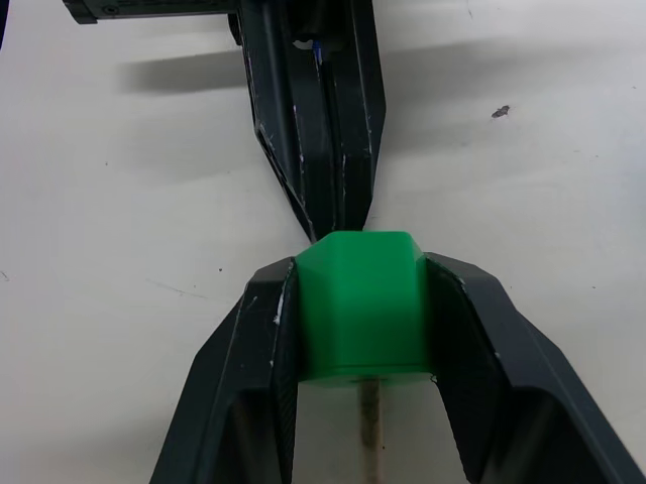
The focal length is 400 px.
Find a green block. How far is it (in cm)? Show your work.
Location: (361, 301)
Endpoints: (359, 232), (367, 377)
Apparent size = sqrt((367 - 359)^2 + (377 - 232)^2) = 145 px
True size ≈ 2.8 cm
Distance = focal length * true size / apparent size = 400 * 2.8 / 145 = 7.7 cm
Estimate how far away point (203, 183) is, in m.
0.12
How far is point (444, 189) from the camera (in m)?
0.12
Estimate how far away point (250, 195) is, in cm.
11.6
